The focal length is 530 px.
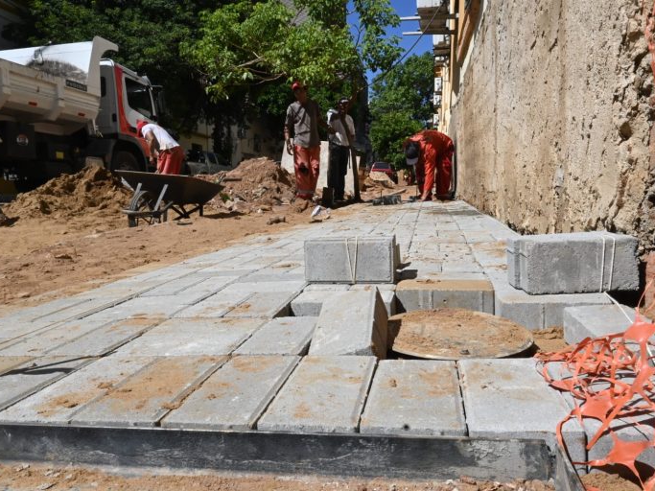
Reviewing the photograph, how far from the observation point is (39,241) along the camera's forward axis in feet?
24.7

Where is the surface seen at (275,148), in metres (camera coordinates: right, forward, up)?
(-3.58, 36.73, 6.75)

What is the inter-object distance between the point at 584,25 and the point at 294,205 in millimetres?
7558

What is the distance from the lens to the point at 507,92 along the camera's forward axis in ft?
17.9

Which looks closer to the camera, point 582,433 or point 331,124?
point 582,433

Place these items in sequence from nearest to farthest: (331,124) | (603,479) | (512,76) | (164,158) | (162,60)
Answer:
(603,479) < (512,76) < (164,158) < (331,124) < (162,60)

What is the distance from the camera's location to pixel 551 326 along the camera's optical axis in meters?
2.46

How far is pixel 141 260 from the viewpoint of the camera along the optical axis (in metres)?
5.44

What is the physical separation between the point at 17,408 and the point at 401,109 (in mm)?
40523

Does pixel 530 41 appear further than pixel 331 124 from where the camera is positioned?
No

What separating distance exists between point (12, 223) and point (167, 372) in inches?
322

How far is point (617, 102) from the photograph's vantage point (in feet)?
8.30

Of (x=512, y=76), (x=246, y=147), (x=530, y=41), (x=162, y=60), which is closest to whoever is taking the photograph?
(x=530, y=41)

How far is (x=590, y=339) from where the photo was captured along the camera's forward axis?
180cm

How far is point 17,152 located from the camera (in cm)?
984

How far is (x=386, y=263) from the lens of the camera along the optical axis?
3068 millimetres

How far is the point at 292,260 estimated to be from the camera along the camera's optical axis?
422cm

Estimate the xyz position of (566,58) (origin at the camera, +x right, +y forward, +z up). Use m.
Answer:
(1.51, 3.29, 1.18)

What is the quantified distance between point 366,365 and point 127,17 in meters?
22.3

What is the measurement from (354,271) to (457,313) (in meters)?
0.74

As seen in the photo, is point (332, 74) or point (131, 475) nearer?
point (131, 475)

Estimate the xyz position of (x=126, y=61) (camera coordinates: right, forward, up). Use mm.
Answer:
(-7454, 19783, 6805)

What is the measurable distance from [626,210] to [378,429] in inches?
71.5
